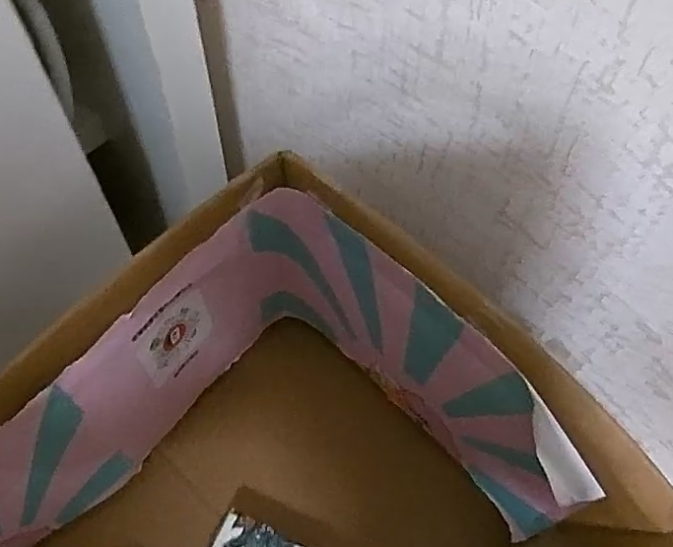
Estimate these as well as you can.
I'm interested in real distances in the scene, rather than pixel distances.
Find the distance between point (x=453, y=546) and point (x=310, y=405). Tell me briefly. About 8.3 centimeters.
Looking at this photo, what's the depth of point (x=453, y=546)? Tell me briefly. Looks like 22.4 centimeters.
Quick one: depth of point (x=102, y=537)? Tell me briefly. Approximately 21.3 centimeters.
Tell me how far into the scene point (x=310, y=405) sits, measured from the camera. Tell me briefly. Maybe 24.8 centimeters.
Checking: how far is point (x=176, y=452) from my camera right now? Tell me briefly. Roughly 23.3 centimeters.
